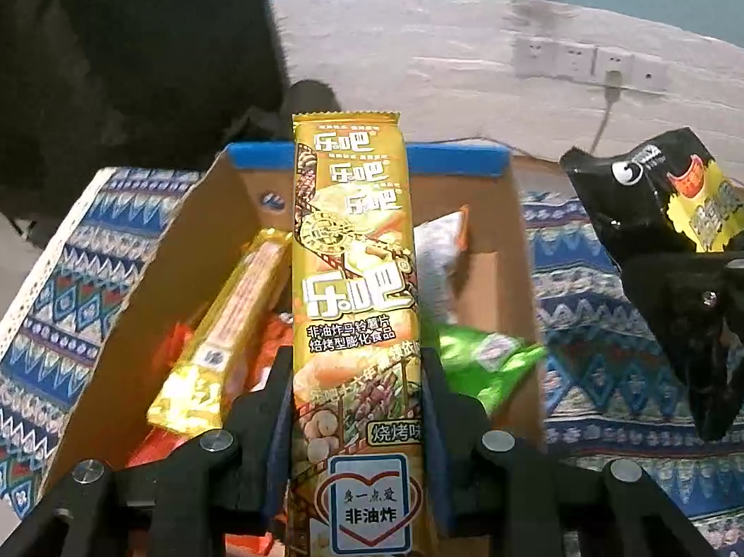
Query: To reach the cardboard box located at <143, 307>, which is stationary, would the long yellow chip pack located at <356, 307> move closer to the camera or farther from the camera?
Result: Farther.
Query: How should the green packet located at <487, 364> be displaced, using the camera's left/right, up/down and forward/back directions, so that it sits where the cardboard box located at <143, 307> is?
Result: Left 189 mm, up 16 mm, forward 60 mm.
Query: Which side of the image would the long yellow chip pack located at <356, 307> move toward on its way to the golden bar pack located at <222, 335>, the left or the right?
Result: Left.
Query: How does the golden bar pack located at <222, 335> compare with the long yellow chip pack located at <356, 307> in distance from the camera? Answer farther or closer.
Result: Farther.
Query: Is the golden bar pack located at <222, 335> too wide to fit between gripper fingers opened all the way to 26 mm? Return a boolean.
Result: True
